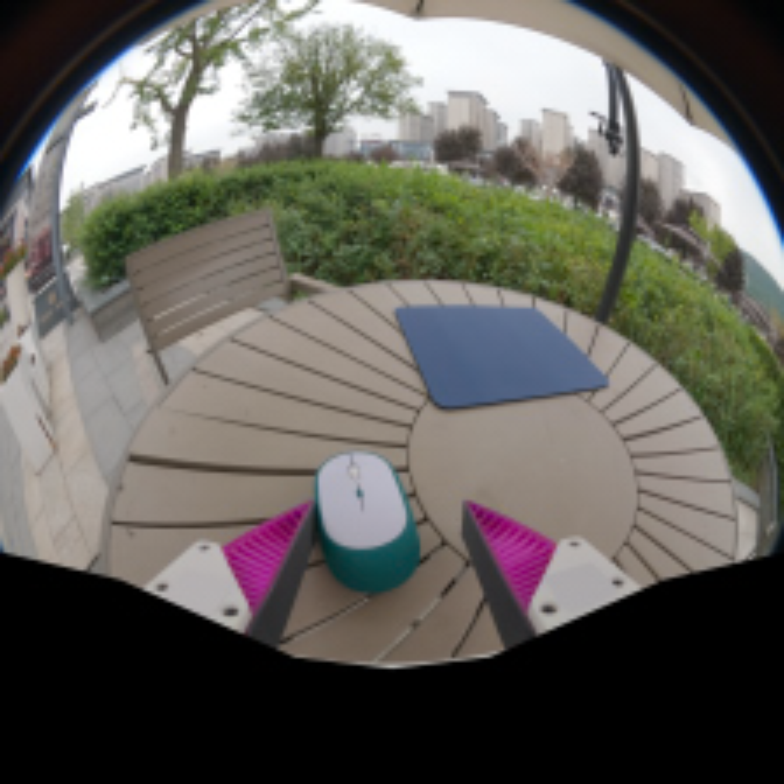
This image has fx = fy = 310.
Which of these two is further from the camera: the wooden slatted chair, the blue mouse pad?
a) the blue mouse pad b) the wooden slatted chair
b
